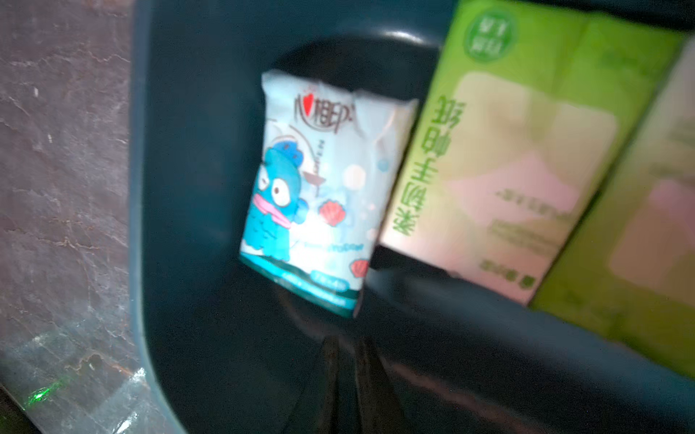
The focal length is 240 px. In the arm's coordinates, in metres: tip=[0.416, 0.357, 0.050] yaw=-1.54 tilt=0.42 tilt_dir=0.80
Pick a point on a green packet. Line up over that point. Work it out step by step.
Green packet: pixel (544, 83)
Going straight down, the gripper lands at: (361, 311)
Error right in the image ≈ 0.054 m
Error up in the image ≈ 0.086 m
Image right, in the arm's axes = (cos(yaw), sin(yaw)) = (cos(-1.54), sin(-1.54)) = (0.031, -1.000)
Image up, in the arm's axes = (-sin(yaw), cos(yaw)) = (1.000, 0.031)
Move = error right × image right + error up × image up = 0.054 × (0.031, -1.000) + 0.086 × (1.000, 0.031) = (0.088, -0.051) m
Target = tip + move = (0.416, 0.357) + (0.088, -0.051) = (0.504, 0.306) m
Length of the move = √(0.088² + (-0.051)²) = 0.102 m
Lined up to begin with (within 0.02 m)? 0.102 ≥ 0.02, so no
